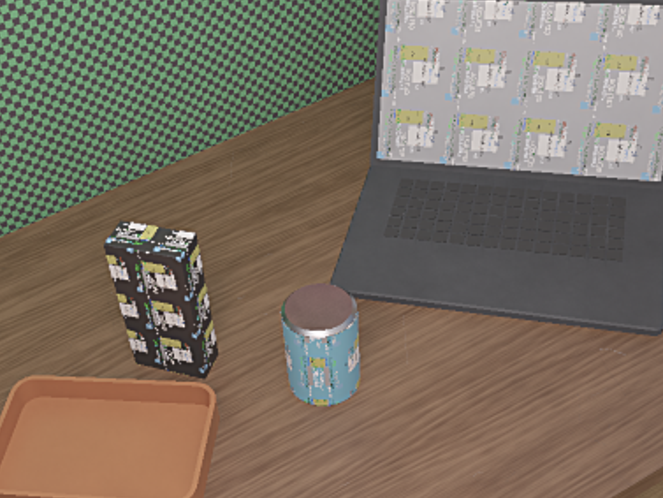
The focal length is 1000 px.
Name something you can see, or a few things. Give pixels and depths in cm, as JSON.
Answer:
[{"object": "can", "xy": [320, 344], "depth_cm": 95.4}, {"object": "tray", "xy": [102, 449], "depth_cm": 98.4}]

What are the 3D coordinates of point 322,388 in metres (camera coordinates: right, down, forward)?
(-0.009, 0.139, 0.996)

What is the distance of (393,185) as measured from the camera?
126.8 cm

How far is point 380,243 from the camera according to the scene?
118.6cm

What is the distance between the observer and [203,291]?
39.62 inches

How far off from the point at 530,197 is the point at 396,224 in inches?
6.41

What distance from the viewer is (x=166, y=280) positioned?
0.966 m

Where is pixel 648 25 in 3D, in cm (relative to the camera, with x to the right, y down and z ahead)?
(34.8, -24.7, 118.1)

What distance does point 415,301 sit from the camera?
3.661 feet

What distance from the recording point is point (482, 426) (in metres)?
0.993

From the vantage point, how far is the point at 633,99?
1208 millimetres

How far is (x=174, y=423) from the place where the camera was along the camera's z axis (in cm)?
100.6

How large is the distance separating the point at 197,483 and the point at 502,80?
618mm
